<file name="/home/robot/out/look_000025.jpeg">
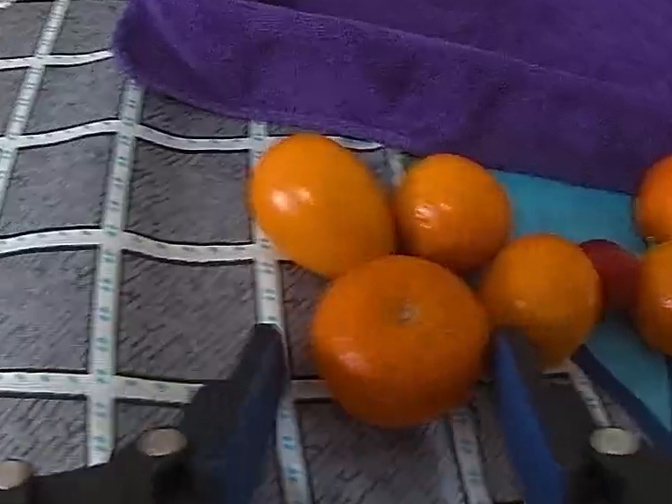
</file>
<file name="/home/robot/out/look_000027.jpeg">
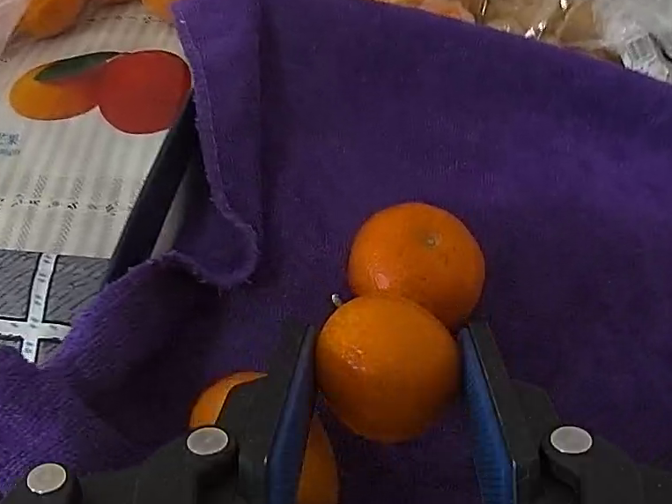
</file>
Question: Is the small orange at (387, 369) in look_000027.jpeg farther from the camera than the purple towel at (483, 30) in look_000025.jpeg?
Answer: no

